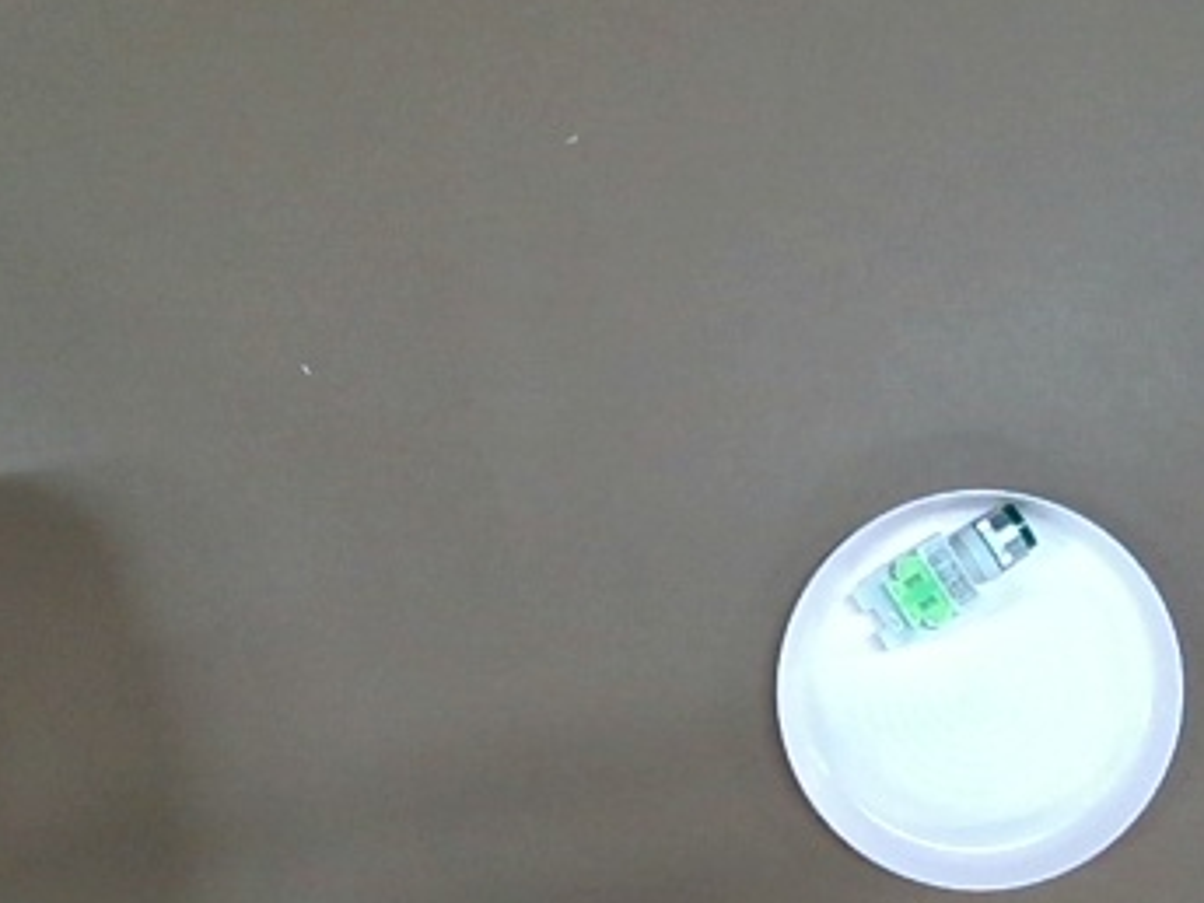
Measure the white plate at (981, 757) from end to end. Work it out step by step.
Physical size ≈ 18.4 cm
Edges: (778, 691), (1181, 691)
Apparent size = 1181 − 778 = 403 px
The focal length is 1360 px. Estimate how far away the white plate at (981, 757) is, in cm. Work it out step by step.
Distance = focal length × physical size / apparent size = 1360 × 18.4 / 403 = 62.1 cm
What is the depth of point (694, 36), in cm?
62.5
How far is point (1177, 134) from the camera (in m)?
0.614
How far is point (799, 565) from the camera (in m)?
0.638
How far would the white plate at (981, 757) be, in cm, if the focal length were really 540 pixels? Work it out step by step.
Distance = focal length × physical size / apparent size = 540 × 18.4 / 403 = 24.7 cm
